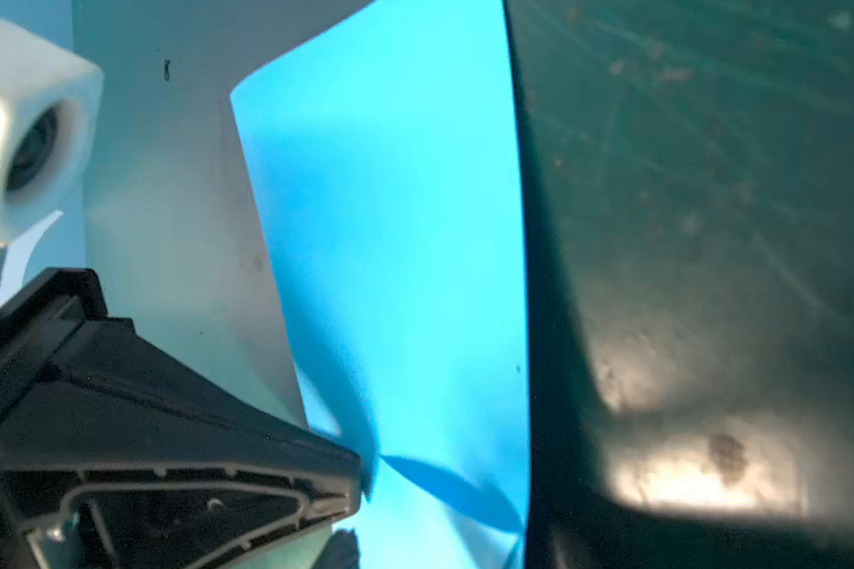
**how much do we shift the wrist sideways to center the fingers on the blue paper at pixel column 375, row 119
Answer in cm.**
Left: 1.5 cm.

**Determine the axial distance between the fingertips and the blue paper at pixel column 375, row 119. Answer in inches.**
2.4 in.

